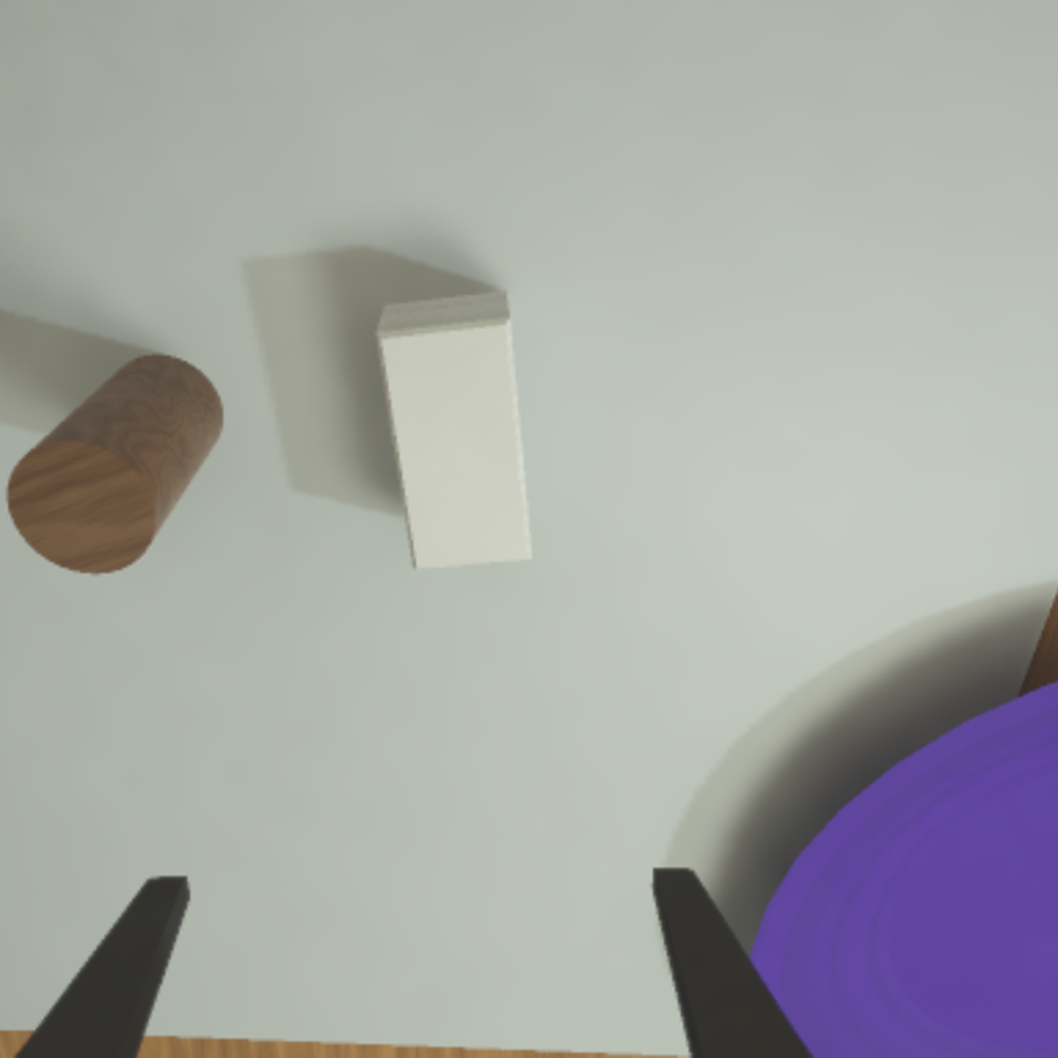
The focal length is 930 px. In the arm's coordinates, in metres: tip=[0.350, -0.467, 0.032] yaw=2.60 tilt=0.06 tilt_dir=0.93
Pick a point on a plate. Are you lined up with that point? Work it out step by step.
Plate: at (982, 891)
Where the gripper would land: (442, 509)
Gap right in the image: about 0.174 m
Gap up in the image: about -0.161 m
Image right, in the arm's axes = (cos(yaw), sin(yaw)) = (cos(2.60), sin(2.60)) = (-0.857, 0.516)
Image up, in the arm's axes = (-sin(yaw), cos(yaw)) = (-0.516, -0.857)
Move = gap right * image right + gap up * image up = 0.174 * (-0.857, 0.516) + (-0.161) * (-0.516, -0.857) = (-0.066, 0.228) m
Goal = tip + move = (0.350, -0.467) + (-0.066, 0.228) = (0.284, -0.239) m
Distance to move = sqrt((-0.066)^2 + 0.228^2) = 0.237 m
Lined up (within 0.02 m)? 0.237 >= 0.02, so no
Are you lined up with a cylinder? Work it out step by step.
Cylinder: at (117, 467)
Where the gripper would land: (442, 509)
Gap right in the image: about -0.064 m
Gap up in the image: about 0.028 m
Image right, in the arm's axes = (cos(yaw), sin(yaw)) = (cos(2.60), sin(2.60)) = (-0.857, 0.516)
Image up, in the arm's axes = (-sin(yaw), cos(yaw)) = (-0.516, -0.857)
Move = gap right * image right + gap up * image up = -0.064 * (-0.857, 0.516) + 0.028 * (-0.516, -0.857) = (0.040, -0.057) m
Goal = tip + move = (0.350, -0.467) + (0.040, -0.057) = (0.390, -0.524) m
Distance to move = sqrt(0.040^2 + (-0.057)^2) = 0.070 m
Lined up (within 0.02 m)? 0.070 >= 0.02, so no
